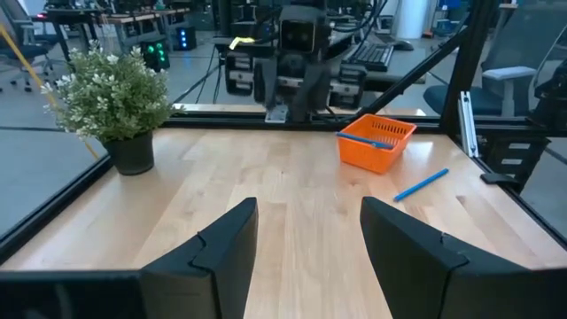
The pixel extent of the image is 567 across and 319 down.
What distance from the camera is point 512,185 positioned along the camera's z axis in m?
0.504

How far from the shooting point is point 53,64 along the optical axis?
3743 millimetres

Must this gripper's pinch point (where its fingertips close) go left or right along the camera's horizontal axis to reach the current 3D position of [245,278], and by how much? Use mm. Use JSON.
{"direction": "left", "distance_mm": 22}

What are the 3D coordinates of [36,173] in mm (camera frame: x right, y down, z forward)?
(-1848, 82, 2104)

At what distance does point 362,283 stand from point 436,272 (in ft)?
0.985

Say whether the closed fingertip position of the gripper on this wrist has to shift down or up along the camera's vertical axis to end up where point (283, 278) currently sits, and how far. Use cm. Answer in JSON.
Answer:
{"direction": "down", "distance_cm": 11.9}

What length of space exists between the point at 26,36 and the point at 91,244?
4.567 meters

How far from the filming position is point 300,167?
1.837ft

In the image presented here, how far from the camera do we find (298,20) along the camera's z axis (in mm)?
340

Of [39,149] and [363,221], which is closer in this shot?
[363,221]

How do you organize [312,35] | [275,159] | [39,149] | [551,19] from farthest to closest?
[39,149], [551,19], [275,159], [312,35]

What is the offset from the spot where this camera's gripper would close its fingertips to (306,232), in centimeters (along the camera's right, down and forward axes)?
(1.9, 8.0, 29.5)

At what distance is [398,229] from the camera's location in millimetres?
78

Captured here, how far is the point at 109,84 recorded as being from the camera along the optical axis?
41.4cm

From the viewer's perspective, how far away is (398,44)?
1335mm

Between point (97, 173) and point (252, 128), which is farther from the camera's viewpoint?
point (252, 128)

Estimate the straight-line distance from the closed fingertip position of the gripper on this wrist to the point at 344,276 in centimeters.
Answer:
26.7

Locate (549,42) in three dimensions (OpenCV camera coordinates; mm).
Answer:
(1371, -624, 1478)

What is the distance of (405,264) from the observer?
75 mm

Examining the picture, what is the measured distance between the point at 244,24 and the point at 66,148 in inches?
88.69

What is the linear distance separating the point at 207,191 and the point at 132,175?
0.161 m

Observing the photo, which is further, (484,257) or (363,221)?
(363,221)

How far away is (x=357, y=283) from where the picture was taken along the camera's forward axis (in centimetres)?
33.3

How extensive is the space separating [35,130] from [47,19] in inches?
59.34

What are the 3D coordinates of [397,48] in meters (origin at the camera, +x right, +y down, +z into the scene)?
(0.514, -0.525, 1.314)

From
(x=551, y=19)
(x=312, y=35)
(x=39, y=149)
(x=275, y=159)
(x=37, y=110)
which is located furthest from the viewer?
(x=37, y=110)

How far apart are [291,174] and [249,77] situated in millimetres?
213
